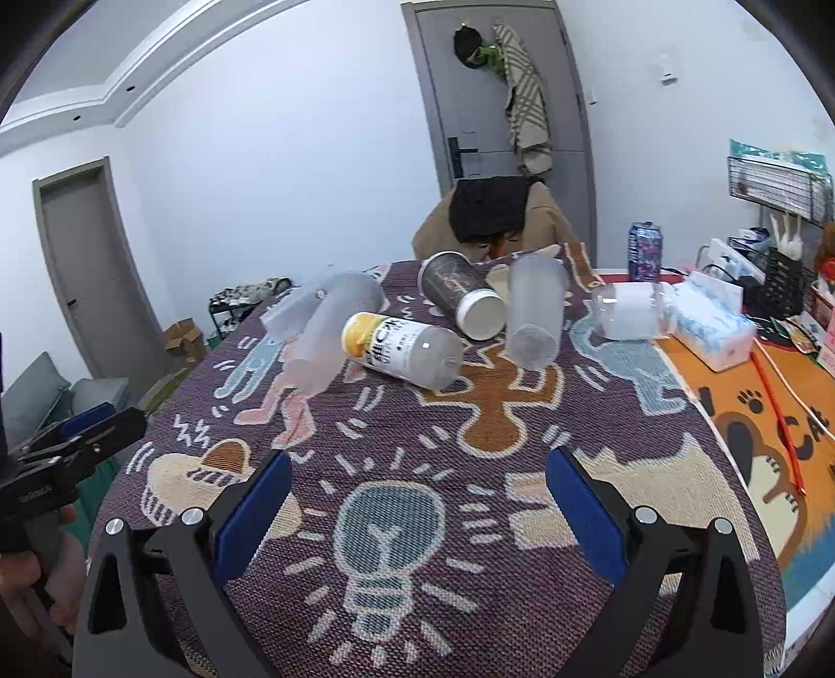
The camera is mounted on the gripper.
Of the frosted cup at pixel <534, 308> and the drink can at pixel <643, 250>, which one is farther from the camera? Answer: the drink can
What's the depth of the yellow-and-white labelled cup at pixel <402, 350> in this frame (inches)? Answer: 12.1 inches
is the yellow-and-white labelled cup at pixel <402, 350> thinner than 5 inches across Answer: yes
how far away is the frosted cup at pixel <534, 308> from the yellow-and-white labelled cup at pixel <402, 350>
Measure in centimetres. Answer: 14.8 centimetres
